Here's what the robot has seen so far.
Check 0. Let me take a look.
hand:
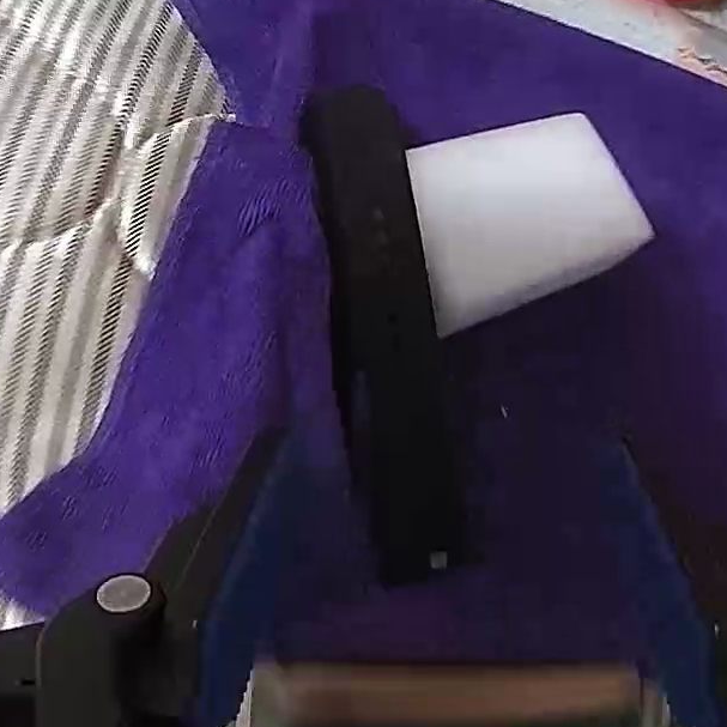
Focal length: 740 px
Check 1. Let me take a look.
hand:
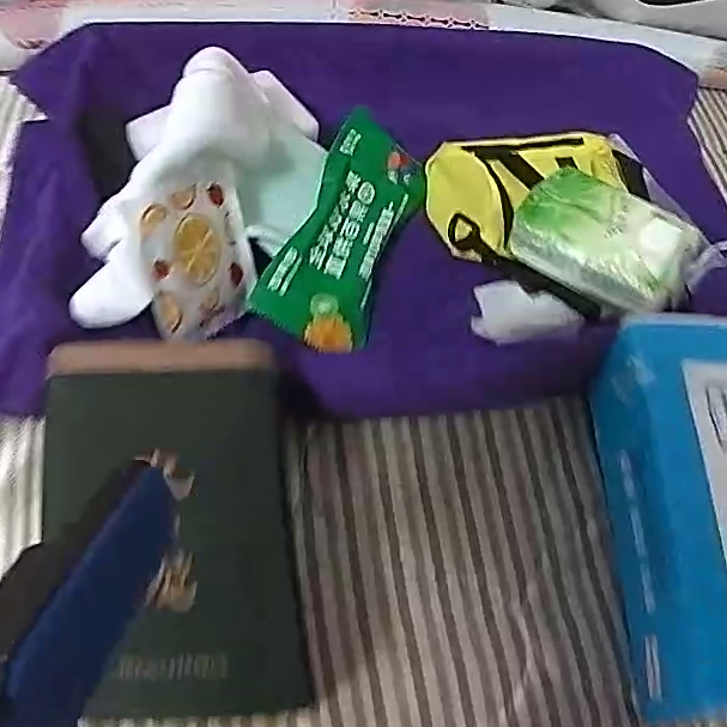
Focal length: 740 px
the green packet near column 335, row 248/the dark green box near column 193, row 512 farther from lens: green packet
